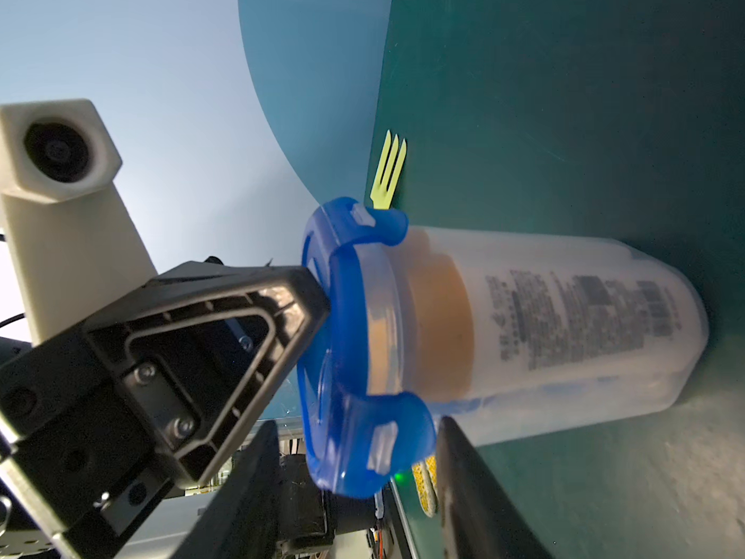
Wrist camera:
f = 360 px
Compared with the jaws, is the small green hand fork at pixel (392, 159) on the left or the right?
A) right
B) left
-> A) right
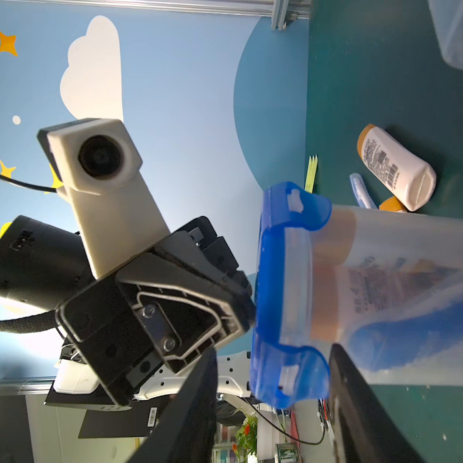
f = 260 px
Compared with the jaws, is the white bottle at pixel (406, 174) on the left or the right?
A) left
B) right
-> B) right
